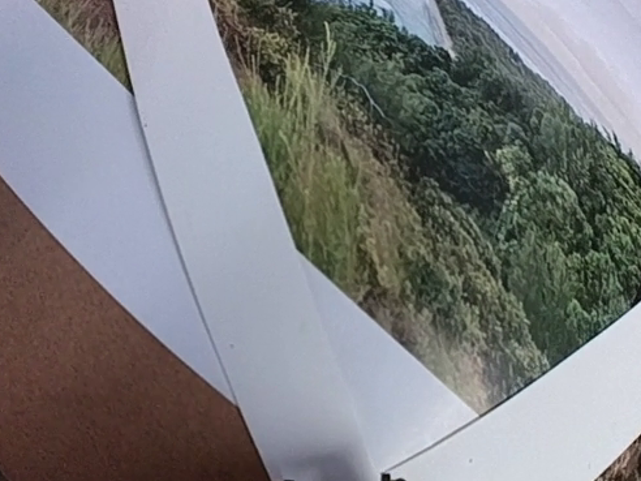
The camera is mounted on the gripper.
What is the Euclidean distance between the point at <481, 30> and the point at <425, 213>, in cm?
7.6

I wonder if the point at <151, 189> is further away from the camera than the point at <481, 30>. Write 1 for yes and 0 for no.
0

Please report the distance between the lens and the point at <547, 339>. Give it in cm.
12.2

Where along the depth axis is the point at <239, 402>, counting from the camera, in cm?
9.4

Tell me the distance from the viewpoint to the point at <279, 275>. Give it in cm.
10.2

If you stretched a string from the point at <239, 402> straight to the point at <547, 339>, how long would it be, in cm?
9.2

